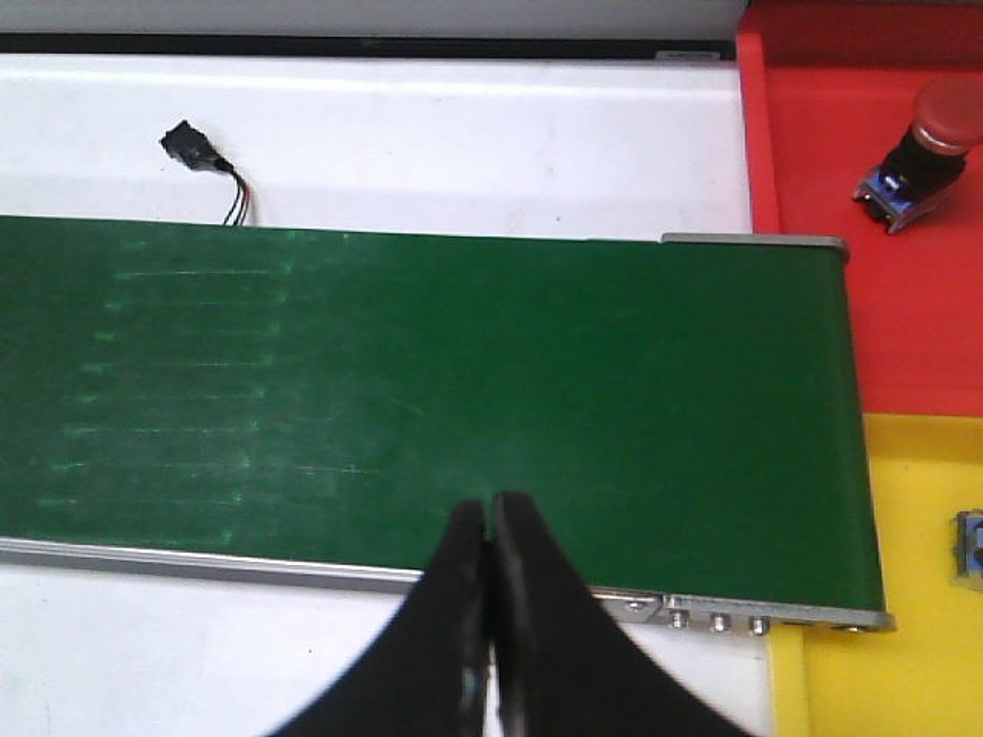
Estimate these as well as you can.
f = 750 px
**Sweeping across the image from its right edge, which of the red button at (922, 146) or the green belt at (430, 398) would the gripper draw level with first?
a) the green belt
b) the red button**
b

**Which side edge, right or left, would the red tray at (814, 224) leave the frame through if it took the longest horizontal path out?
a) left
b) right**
a

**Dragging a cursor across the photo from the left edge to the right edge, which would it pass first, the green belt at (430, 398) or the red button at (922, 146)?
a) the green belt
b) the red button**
a

